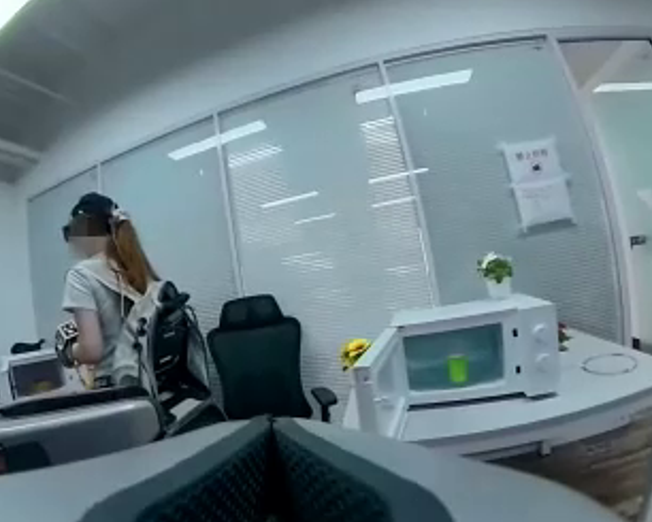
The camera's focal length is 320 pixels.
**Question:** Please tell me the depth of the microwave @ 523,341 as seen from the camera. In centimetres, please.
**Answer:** 209.7 centimetres.

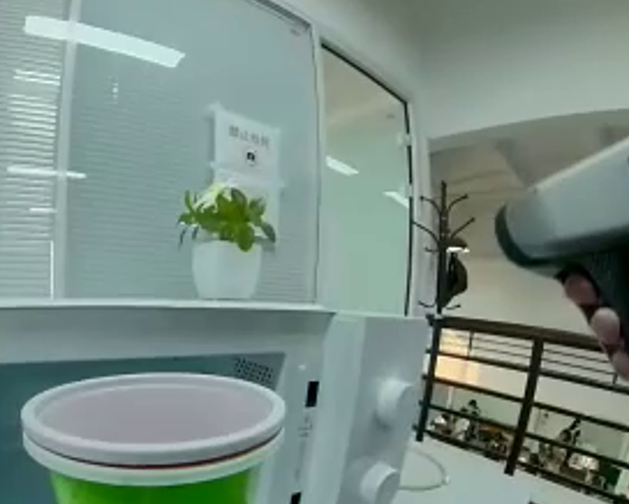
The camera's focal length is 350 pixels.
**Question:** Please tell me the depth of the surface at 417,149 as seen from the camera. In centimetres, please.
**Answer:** 573.4 centimetres.

